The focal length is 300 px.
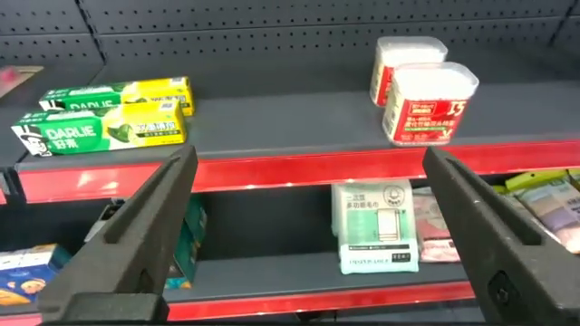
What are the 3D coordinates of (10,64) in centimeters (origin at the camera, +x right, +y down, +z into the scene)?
(-50.5, -18.6, 52.4)

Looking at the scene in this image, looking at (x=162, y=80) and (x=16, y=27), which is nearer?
(x=162, y=80)

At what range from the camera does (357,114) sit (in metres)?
0.42

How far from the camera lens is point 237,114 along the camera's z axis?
0.42 meters

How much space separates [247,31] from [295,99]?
0.19 m

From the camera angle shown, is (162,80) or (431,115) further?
(162,80)

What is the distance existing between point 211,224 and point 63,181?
44.0 cm

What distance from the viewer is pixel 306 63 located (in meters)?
0.54

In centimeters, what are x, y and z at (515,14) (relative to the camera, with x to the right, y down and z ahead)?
(42.5, -29.4, 56.5)

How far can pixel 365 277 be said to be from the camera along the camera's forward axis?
2.162 feet

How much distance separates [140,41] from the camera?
0.53 metres

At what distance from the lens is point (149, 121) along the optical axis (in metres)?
0.35

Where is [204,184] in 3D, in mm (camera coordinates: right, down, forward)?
(-107, 19, 362)

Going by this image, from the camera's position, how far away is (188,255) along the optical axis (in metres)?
0.63

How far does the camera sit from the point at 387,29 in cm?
56.0

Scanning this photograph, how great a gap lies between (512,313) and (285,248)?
0.66m

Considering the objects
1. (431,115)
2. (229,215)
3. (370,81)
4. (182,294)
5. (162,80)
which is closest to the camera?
(431,115)

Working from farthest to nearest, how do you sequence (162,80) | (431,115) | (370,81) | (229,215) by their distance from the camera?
(229,215)
(370,81)
(162,80)
(431,115)

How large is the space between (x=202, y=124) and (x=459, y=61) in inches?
17.72

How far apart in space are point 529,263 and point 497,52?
2.046 ft

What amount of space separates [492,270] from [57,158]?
436 mm

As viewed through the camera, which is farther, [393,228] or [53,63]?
[393,228]

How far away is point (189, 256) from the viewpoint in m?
0.64
